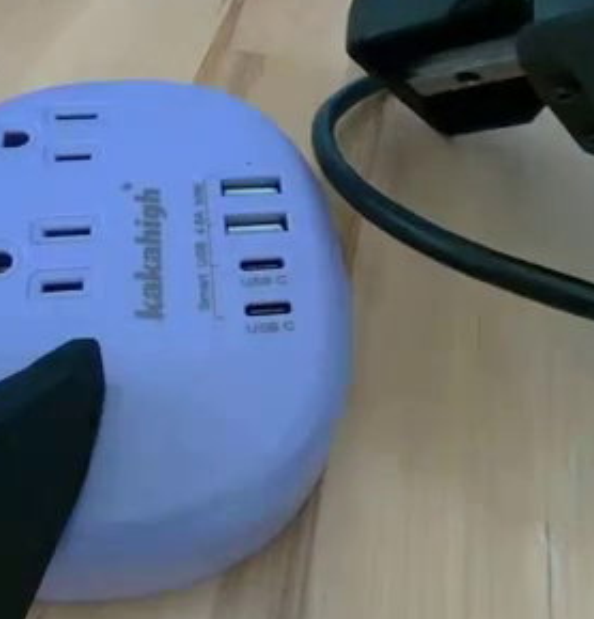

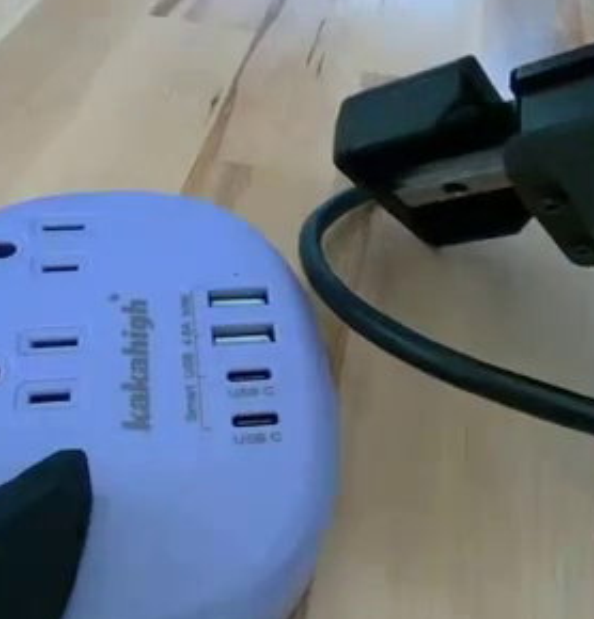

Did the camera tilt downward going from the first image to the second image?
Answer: No.
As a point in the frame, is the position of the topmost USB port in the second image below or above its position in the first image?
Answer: Below.
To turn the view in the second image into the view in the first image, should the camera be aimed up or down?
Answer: Down.
